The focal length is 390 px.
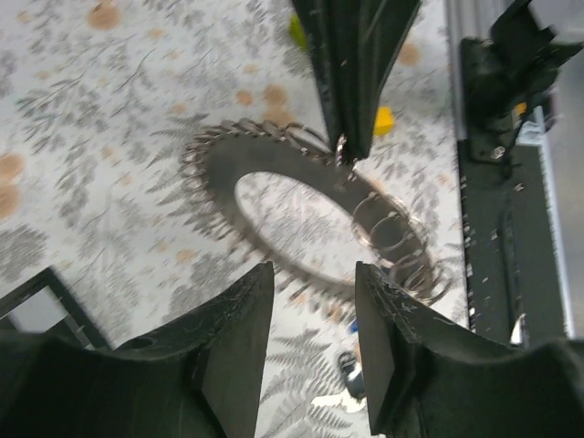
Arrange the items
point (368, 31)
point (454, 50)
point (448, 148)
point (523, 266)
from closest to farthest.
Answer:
point (368, 31) → point (523, 266) → point (448, 148) → point (454, 50)

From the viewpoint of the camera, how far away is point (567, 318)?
1.456ft

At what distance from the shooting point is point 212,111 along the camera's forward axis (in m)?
0.489

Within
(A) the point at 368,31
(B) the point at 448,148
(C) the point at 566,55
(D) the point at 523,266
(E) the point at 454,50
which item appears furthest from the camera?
(E) the point at 454,50

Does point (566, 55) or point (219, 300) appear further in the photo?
point (566, 55)

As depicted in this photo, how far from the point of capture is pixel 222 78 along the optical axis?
506mm

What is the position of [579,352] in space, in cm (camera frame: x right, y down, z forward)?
(2.4, 1.1, 3.1)

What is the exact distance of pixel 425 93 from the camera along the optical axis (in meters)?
0.529

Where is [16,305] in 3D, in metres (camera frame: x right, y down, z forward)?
(-0.259, 0.081, 0.382)

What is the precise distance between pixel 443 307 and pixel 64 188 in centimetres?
44.3

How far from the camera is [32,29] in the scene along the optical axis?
50.2cm

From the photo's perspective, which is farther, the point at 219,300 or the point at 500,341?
the point at 500,341

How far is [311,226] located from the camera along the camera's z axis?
45.4cm

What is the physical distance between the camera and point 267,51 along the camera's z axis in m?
0.525

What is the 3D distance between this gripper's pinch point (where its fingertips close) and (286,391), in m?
0.292

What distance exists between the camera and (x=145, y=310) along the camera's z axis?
1.344ft

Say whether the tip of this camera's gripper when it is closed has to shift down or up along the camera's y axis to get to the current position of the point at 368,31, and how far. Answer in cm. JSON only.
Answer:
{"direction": "up", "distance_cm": 8.0}

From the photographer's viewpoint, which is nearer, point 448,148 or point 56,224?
point 56,224

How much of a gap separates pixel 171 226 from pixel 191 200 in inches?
1.46

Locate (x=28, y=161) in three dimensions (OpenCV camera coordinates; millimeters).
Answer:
(-290, -63, 449)

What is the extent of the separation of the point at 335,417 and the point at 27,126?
46.5cm

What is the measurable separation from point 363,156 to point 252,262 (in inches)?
12.42

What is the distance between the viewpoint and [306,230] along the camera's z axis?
0.452 m

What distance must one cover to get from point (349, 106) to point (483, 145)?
445 mm

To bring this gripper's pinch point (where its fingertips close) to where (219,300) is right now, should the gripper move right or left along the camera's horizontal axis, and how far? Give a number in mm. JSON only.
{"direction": "left", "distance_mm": 26}

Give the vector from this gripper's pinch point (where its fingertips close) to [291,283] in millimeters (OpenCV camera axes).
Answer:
(-7, 50, 283)

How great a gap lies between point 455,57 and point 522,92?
13.4 cm
